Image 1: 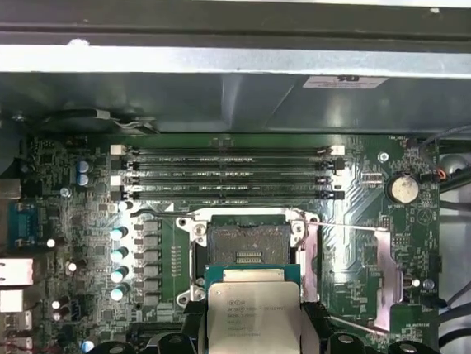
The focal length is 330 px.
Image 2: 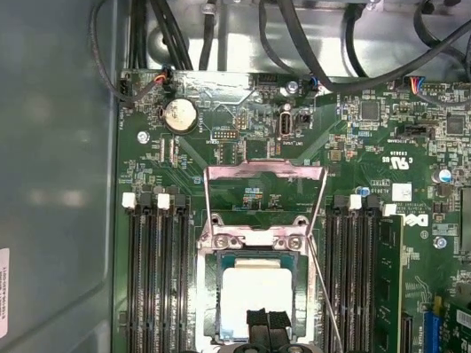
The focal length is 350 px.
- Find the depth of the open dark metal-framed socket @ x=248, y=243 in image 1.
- ~23.2 centimeters
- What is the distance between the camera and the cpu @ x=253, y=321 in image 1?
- ~14.3 centimeters
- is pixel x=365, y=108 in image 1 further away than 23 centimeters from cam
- no
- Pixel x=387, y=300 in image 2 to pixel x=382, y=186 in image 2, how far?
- ~7.2 centimeters
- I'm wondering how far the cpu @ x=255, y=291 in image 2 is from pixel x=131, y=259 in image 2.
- ~8.1 centimeters
